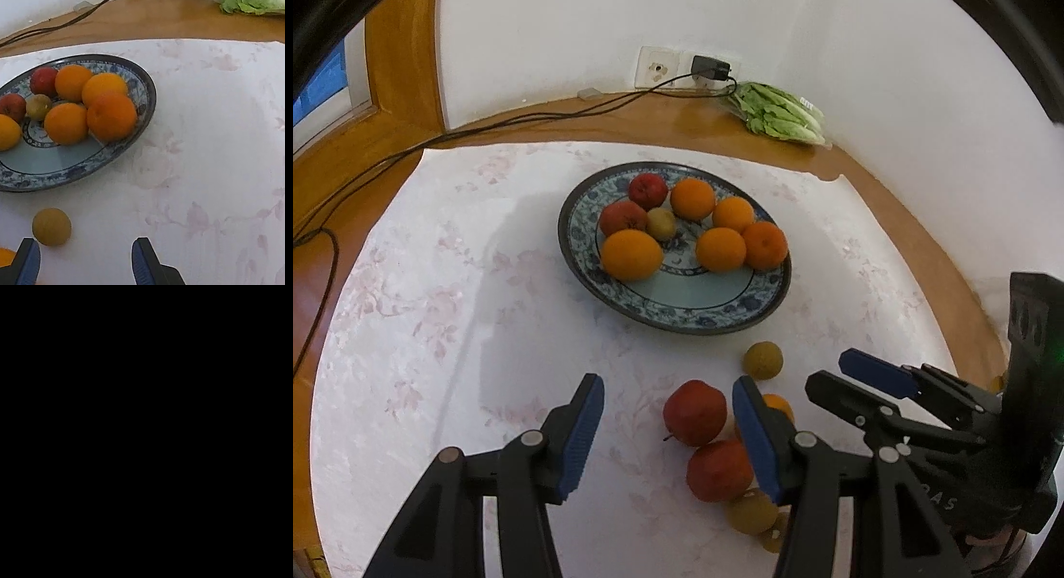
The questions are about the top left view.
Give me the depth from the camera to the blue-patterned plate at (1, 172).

7.2 inches

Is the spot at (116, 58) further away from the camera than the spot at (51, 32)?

no

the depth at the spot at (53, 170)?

7.2 inches

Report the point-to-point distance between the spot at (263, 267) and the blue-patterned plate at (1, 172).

7.7 inches

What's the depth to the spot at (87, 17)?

17.5 inches

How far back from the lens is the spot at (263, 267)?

5.0 inches

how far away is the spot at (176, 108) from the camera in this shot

8.8 inches

